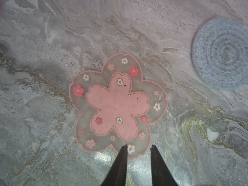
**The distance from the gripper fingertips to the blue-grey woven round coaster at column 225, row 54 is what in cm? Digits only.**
19.1

